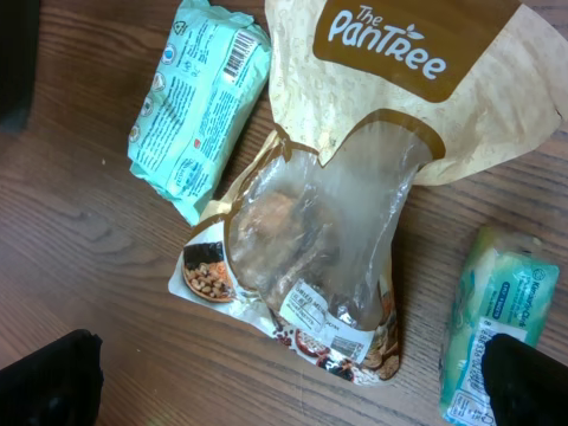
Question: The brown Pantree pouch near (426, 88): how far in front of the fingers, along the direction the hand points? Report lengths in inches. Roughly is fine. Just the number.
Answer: 3

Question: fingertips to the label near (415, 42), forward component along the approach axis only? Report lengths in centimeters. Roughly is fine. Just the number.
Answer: 9

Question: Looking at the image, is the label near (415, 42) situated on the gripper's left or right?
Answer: right

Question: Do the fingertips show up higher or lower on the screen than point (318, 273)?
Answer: lower

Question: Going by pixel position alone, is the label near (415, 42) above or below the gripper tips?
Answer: above

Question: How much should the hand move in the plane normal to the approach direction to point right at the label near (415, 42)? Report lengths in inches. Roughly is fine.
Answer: 2 right, 3 up

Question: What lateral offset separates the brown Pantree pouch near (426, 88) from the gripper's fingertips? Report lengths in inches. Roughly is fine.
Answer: 2 right

